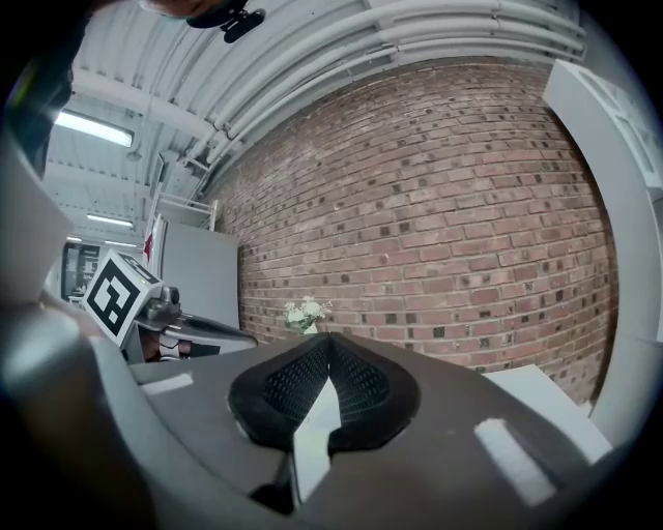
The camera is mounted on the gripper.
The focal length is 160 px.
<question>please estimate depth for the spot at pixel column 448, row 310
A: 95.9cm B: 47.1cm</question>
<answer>B</answer>
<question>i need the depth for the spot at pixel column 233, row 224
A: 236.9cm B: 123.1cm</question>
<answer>B</answer>
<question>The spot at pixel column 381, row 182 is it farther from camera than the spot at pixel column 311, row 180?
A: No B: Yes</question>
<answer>A</answer>
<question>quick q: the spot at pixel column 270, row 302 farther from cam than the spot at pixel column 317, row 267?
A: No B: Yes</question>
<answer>B</answer>
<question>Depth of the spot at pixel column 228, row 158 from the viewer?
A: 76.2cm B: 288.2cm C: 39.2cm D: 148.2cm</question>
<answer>D</answer>
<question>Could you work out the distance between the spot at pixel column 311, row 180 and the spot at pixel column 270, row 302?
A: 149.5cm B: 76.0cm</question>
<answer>B</answer>
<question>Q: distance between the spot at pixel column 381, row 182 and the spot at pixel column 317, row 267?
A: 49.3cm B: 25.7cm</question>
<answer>A</answer>
